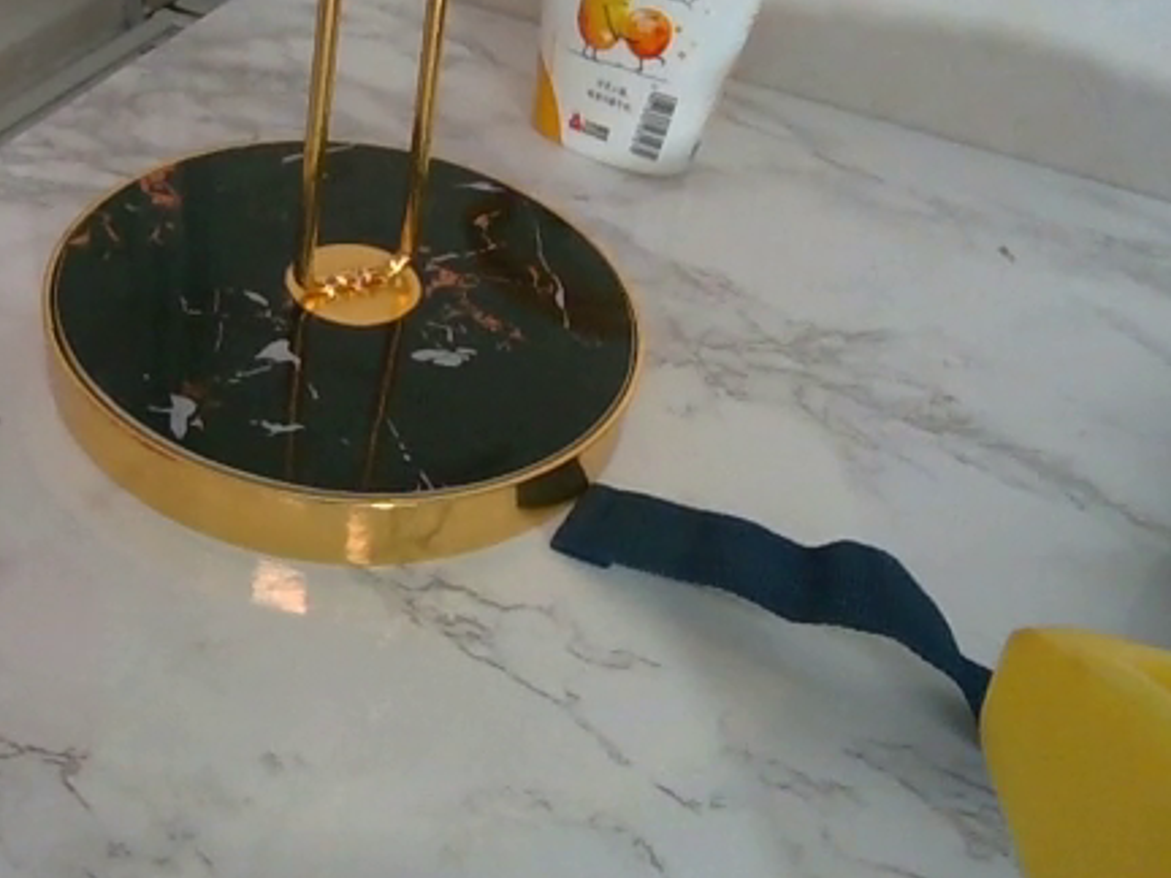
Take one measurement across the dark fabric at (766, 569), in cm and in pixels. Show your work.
Real size ≈ 8.6 cm
Endpoints: (582, 496), (957, 645)
Size in the image = √((957 − 582)² + (645 − 496)²) = 404 px
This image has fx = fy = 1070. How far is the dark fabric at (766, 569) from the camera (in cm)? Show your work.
Depth = focal length × real size ÷ size in the image = 1070 × 8.6 ÷ 404 = 22.8 cm
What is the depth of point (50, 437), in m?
0.249
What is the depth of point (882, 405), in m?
0.306
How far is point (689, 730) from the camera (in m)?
0.212
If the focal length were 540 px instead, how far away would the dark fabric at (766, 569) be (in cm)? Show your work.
Depth = focal length × real size ÷ size in the image = 540 × 8.6 ÷ 404 = 11.5 cm
